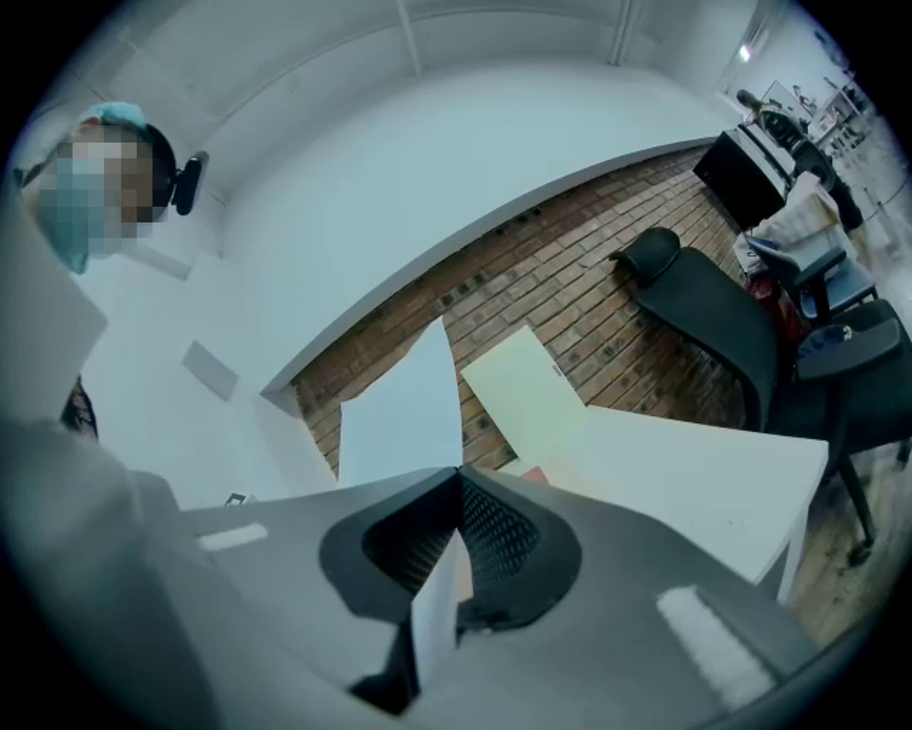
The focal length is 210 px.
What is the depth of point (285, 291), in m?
0.64
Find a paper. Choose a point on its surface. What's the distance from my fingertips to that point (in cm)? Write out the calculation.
Where the fingertips would meet: at (445, 462), depth ≈ 10.7 cm
Paper: at (523, 391), depth ≈ 58.5 cm
Forward = object depth − fingertip depth = 58.5 − 10.7 = 47.8 cm
Right of the fingertips ≈ 18.9 cm
Down from the fingertips ≈ 3.1 cm
Distance = √(forward² + right² + down²) = √(47.8² + 18.9² + 3.1²) = 51.5 cm
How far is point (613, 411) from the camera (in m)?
0.46
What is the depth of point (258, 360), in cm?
62.5
